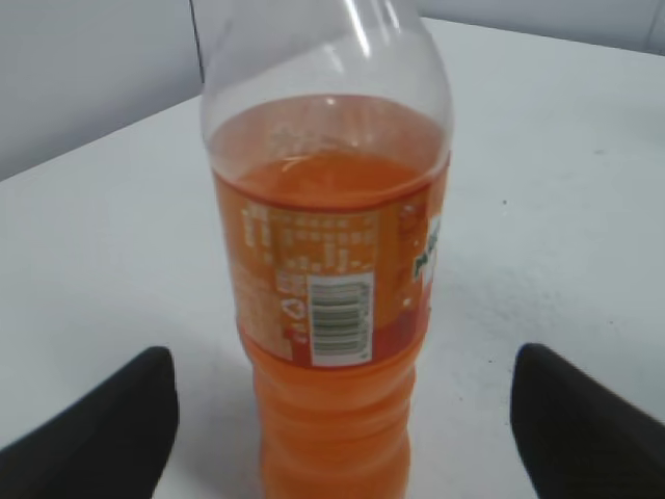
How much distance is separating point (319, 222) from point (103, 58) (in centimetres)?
48.6

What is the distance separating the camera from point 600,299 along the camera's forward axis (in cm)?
29.1

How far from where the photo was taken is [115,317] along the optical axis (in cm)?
29.0

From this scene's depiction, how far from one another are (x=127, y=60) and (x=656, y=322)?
51.4 centimetres

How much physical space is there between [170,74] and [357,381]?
1.740 ft

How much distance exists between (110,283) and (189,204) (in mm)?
89

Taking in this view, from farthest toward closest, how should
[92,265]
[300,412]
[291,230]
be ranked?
[92,265] → [300,412] → [291,230]

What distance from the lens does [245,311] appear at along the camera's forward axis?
140 millimetres

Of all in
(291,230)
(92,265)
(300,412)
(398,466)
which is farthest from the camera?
(92,265)

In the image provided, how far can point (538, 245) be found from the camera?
331 mm

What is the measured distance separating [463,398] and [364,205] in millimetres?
164

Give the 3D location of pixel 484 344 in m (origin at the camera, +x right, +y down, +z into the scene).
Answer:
(0.079, 0.058, 0.266)

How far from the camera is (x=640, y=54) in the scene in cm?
62.6

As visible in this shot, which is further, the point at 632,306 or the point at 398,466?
the point at 632,306

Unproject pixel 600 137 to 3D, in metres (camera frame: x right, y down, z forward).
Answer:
(0.234, -0.083, 0.451)

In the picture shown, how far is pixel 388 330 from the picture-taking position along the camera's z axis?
135mm

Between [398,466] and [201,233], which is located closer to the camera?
[398,466]

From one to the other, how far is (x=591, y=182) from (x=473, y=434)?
24.9cm

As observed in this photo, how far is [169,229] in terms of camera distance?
355 mm

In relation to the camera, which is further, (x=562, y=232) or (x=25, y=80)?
(x=25, y=80)

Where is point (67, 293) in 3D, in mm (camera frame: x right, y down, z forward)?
(-158, 36, 307)

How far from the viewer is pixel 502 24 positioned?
0.775m

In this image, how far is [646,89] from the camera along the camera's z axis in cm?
53.7
